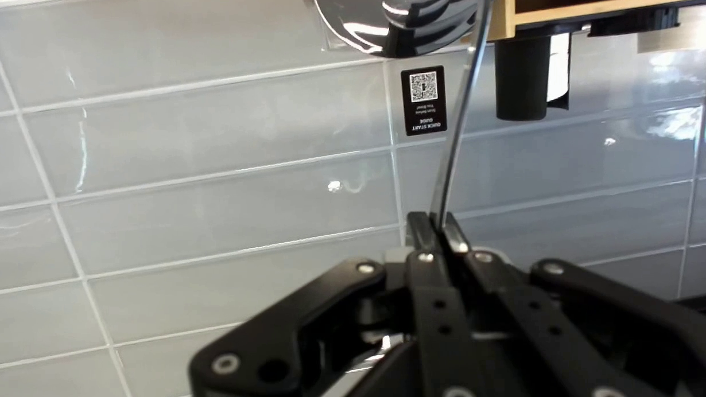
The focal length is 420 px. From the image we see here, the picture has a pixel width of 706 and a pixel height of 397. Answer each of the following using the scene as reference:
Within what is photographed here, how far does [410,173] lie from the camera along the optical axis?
1.720 ft

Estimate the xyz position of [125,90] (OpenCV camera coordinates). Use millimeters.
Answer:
(-249, -118, 461)

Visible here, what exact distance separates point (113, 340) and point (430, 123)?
0.496 meters

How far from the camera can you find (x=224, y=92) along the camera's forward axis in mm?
472

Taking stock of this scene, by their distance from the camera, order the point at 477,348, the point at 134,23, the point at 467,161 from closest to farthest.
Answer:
the point at 477,348
the point at 134,23
the point at 467,161

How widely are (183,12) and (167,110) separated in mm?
105

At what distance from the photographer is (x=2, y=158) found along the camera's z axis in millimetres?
469

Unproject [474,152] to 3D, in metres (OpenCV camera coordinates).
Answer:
(0.151, -0.057, 0.524)

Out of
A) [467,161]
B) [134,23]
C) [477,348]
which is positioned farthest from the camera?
[467,161]

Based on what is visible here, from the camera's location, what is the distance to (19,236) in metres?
0.498

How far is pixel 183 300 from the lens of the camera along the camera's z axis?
21.48 inches

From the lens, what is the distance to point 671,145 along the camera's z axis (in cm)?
54.7

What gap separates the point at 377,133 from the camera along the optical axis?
1.656 feet

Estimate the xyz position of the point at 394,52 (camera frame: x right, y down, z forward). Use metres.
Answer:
(0.030, -0.106, 0.305)

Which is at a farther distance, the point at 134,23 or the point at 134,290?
the point at 134,290

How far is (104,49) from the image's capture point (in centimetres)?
44.5

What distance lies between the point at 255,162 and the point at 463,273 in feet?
1.314

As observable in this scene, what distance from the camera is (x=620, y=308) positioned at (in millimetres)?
104

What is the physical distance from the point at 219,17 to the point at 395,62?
196 millimetres

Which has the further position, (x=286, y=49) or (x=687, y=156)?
(x=687, y=156)

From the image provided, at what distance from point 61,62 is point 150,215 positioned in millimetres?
187

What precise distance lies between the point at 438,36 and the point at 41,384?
25.83 inches

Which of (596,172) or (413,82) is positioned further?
(596,172)
